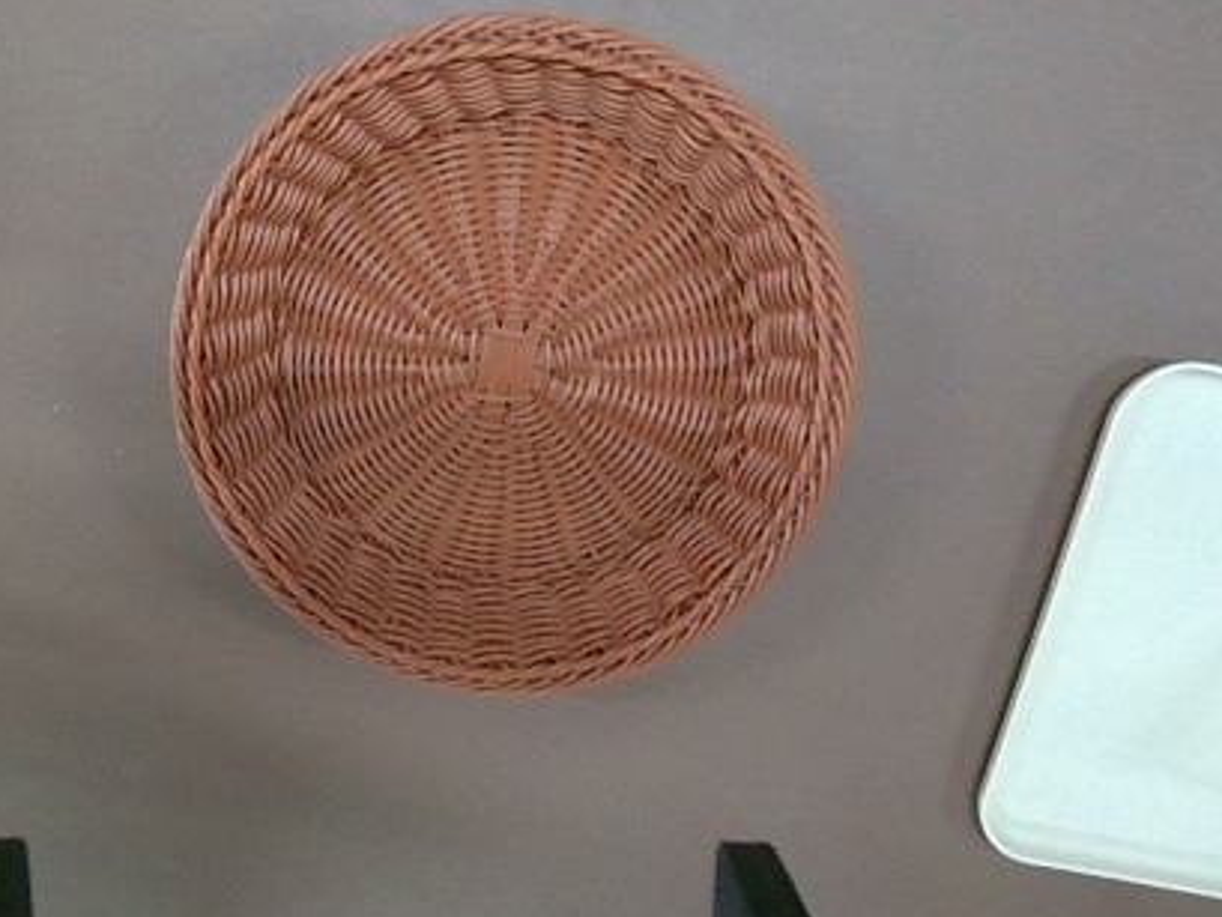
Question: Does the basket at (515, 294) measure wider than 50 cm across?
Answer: no

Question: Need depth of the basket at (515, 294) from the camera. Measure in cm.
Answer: 52.8 cm, roughly.

